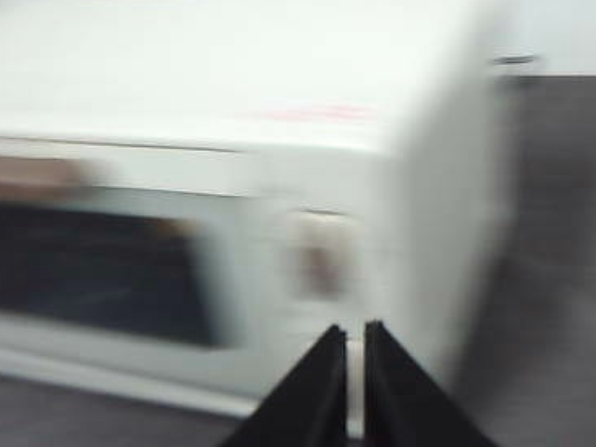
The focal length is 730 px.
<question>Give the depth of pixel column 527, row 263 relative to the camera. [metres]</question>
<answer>approx. 0.508m</answer>
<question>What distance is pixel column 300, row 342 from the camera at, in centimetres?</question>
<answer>approx. 36.2cm</answer>
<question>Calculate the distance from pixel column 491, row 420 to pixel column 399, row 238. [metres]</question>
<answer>approx. 0.161m</answer>
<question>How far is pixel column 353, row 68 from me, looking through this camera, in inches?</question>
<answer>approx. 13.5in</answer>
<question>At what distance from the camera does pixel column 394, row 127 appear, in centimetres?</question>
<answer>approx. 29.3cm</answer>
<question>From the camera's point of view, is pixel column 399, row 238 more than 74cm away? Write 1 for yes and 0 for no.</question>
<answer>0</answer>
